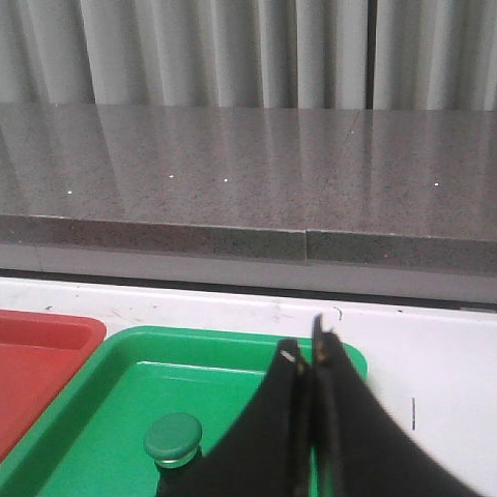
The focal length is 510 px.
Q: What gripper opening do I need for the green button? Give it in centimeters.
A: roughly 3.6 cm
Q: depth of the green button
Give it in centimeters.
A: roughly 33.7 cm
Q: Depth of the red tray at (x=26, y=352) from the viewer? Give it in centimeters.
A: roughly 54.0 cm
Q: Next, the distance between the red tray at (x=26, y=352) and the green tray at (x=150, y=372). Give it in centimeters.
A: roughly 14.5 cm
Q: What's the z-distance of the green tray at (x=150, y=372) from the camera? Give it in centimeters.
A: roughly 50.5 cm
